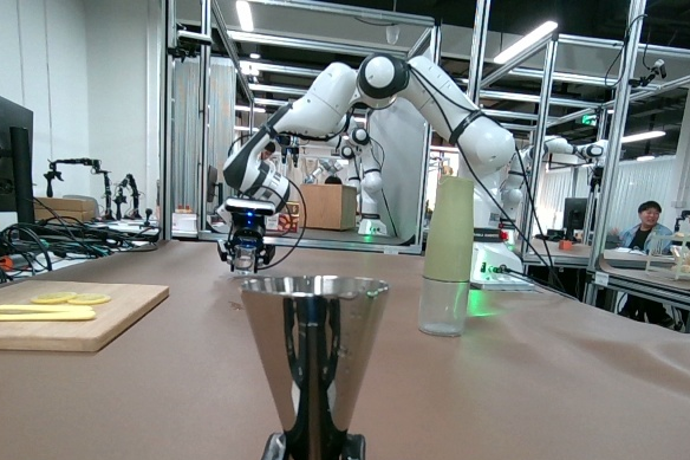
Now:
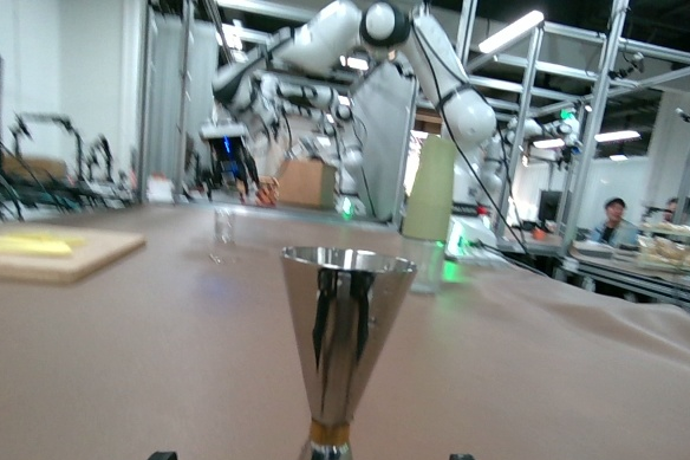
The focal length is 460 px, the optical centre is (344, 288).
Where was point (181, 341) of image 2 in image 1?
[200, 419]
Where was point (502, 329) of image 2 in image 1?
[532, 376]
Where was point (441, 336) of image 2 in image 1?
[467, 391]
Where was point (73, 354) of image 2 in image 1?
[93, 445]
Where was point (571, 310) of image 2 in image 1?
[605, 345]
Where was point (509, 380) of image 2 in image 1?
[542, 447]
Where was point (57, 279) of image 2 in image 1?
[81, 349]
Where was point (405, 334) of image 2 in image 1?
[430, 391]
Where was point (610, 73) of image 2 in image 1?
[630, 82]
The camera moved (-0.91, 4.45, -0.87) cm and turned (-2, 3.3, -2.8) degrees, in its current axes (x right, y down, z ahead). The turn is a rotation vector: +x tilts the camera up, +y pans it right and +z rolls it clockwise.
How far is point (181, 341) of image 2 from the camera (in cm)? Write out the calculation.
In image 1: (200, 419)
Lens distortion: small
Corrected for the turn = (200, 419) rotated by (2, -3.3, 2.8) degrees = (166, 396)
Parallax in y = 396 - 341 = 55 px
Pixels from centre = 396 - 288 = 108 px
Depth = (focal length × move down - pixels from centre × move ahead) / parallax = (460 × 4.45 - 108 × (-0.87)) / 55 = (2047 - (-93.96)) / 55 = 2140.96 / 55 = 38.9 cm
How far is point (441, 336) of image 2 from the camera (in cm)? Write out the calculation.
In image 1: (467, 391)
Lens distortion: small
Corrected for the turn = (467, 391) rotated by (2, -3.3, 2.8) degrees = (434, 378)
Parallax in y = 378 - 336 = 42 px
Pixels from centre = 378 - 288 = 90 px
Depth = (focal length × move down - pixels from centre × move ahead) / parallax = (460 × 4.45 - 90 × (-0.87)) / 42 = (2047 - (-78.3)) / 42 = 2125.3 / 42 = 50.6 cm
